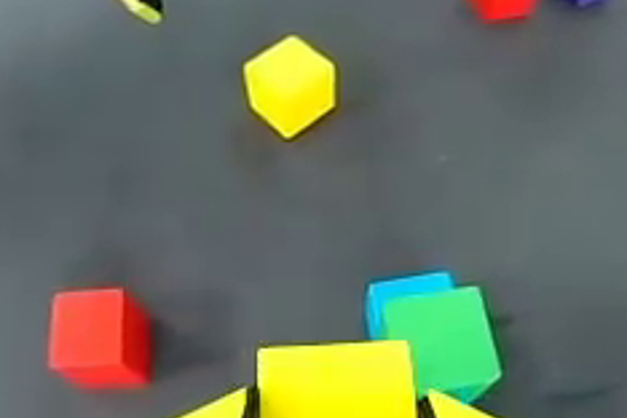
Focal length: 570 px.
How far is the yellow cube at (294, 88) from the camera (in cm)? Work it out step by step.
Physical size ≈ 4.1 cm
Edge pixels: (268, 48), (315, 119)
Size in the image = √((315 − 268)² + (119 − 48)²) = 85 px
Distance = focal length × physical size / size in the image = 570 × 4.1 / 85 = 27.5 cm
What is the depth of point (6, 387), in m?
0.20
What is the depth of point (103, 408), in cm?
19.8
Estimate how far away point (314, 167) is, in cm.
26.2
